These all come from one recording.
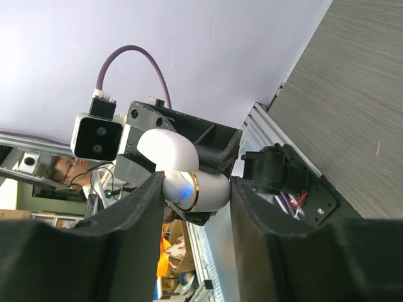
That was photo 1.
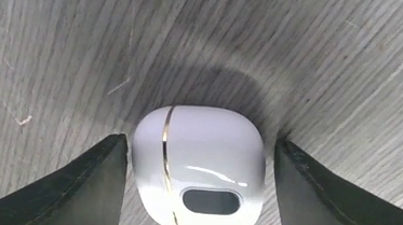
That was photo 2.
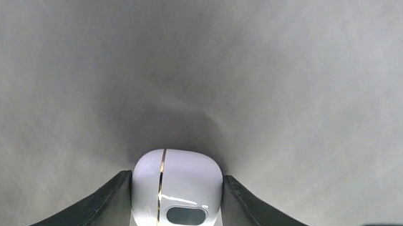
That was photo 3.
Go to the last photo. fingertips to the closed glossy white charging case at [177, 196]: 0.8 inches
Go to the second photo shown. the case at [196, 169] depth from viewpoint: 5.1 inches
